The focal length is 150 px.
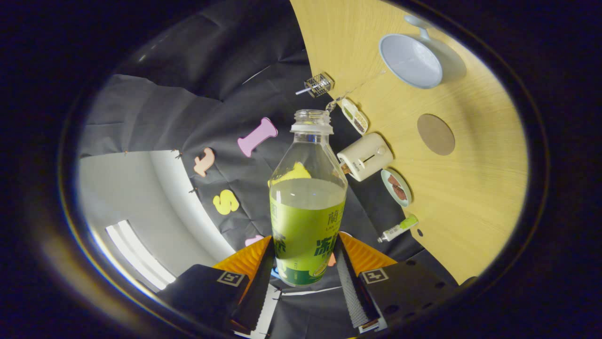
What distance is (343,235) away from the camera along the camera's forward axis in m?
0.126

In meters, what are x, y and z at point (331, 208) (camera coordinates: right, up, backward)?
(0.018, -0.028, -0.099)

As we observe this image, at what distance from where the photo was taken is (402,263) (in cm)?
6.4

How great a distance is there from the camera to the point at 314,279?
0.393 feet

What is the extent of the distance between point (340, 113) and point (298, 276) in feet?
2.789

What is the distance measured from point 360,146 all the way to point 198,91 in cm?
106.6

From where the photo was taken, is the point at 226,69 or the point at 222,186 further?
the point at 222,186

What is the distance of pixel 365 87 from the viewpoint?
15.54 inches

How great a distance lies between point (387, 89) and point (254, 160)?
0.877 meters

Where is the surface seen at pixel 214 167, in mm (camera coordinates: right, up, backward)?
(-711, 43, -1038)

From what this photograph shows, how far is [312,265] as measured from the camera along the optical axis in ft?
0.362

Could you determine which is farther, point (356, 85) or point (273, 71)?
point (273, 71)

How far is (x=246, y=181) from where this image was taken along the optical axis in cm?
99.3

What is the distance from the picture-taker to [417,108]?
0.243 meters

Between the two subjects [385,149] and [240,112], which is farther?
[240,112]

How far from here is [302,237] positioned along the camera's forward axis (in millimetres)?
100

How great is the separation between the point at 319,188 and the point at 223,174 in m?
1.118

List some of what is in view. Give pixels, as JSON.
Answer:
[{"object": "pale blue cup", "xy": [410, 61]}, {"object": "wooden table", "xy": [470, 179]}]
